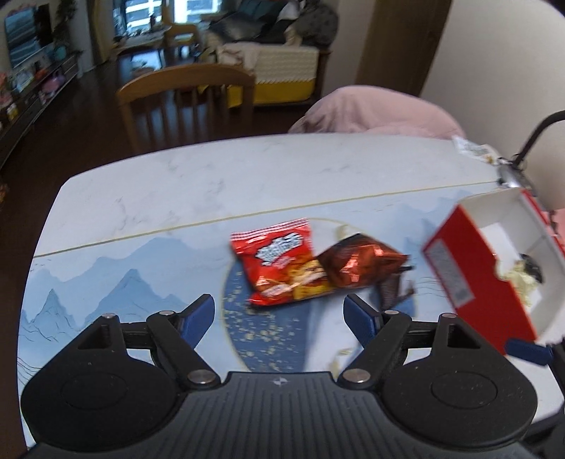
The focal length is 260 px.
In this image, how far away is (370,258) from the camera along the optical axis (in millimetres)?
278

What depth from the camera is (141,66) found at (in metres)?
2.586

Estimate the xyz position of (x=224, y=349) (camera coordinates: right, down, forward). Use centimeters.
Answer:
(-5.9, 12.2, 26.0)

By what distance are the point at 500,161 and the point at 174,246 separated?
910 millimetres

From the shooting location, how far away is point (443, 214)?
1.387 ft

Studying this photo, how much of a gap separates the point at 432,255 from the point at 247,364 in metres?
0.294

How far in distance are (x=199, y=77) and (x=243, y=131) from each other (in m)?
0.251

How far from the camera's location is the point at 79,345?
62 millimetres

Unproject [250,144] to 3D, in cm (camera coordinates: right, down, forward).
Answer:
(-5.4, -17.0, 47.2)

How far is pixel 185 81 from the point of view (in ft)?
2.261

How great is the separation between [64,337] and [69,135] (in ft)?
8.148

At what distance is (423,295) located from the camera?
32.0 centimetres

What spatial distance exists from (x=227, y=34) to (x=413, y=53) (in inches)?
66.09

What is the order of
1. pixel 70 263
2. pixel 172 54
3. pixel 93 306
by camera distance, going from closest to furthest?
1. pixel 93 306
2. pixel 70 263
3. pixel 172 54

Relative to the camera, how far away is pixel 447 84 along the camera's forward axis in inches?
33.18

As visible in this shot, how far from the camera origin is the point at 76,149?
63.08 inches

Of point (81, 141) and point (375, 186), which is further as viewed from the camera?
point (81, 141)

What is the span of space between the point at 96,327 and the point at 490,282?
14.45 inches

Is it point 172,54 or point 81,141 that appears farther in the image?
point 172,54

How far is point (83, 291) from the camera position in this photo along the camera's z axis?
0.886 ft

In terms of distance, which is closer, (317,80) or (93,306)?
(93,306)

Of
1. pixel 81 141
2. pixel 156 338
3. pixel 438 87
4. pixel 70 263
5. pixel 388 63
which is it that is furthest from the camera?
pixel 388 63

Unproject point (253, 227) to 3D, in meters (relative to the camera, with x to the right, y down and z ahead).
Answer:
(-0.036, -0.010, 0.359)
